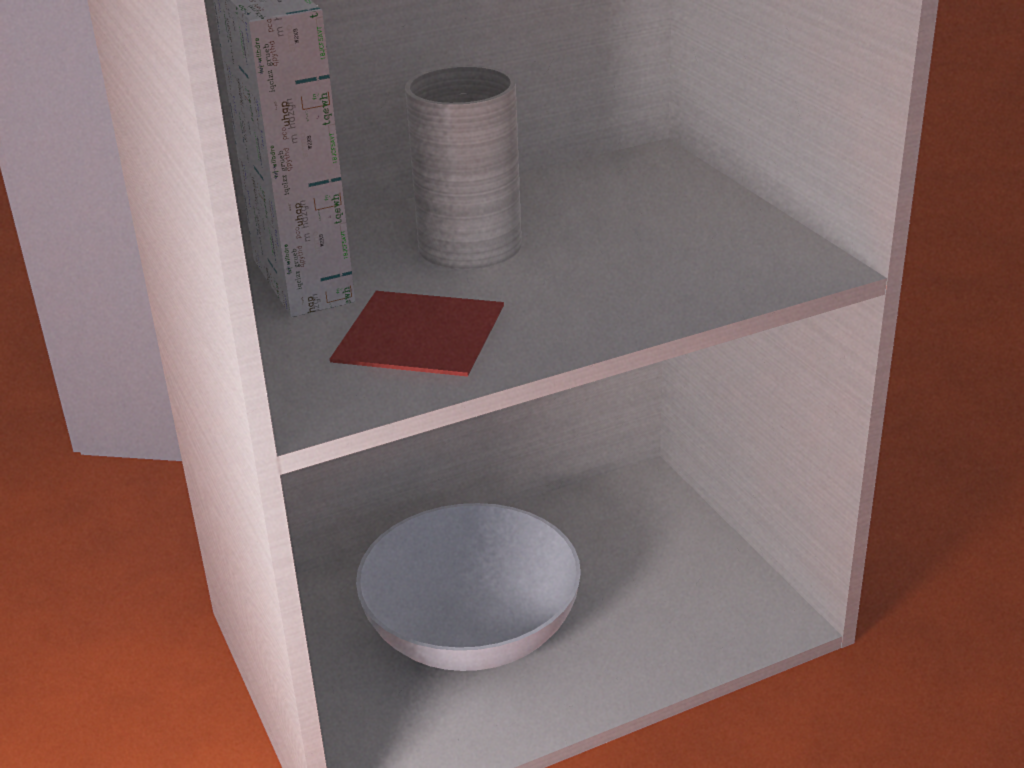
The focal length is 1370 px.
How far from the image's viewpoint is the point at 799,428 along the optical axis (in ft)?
3.17

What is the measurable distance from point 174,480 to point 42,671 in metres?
0.24

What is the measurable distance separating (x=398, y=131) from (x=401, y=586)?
33.7 cm

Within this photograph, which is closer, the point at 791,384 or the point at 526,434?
the point at 791,384

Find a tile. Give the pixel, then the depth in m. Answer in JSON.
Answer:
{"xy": [419, 333], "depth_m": 0.790}

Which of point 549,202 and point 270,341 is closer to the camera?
point 270,341

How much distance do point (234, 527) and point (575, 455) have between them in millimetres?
387

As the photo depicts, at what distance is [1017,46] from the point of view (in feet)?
6.71

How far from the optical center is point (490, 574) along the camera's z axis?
104.5 centimetres

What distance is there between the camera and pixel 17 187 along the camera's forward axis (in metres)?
1.09

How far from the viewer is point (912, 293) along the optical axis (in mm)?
1429

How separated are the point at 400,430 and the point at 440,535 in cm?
33.9

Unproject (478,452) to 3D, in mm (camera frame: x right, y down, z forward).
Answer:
(-27, 55, 1091)

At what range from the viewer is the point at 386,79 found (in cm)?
90.2

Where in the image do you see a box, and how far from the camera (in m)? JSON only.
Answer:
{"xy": [287, 148], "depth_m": 0.763}

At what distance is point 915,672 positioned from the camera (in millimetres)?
970

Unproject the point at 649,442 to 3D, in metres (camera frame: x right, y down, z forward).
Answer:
(0.117, 0.050, 1.169)

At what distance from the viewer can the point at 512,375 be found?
0.75m

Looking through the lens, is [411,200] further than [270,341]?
Yes
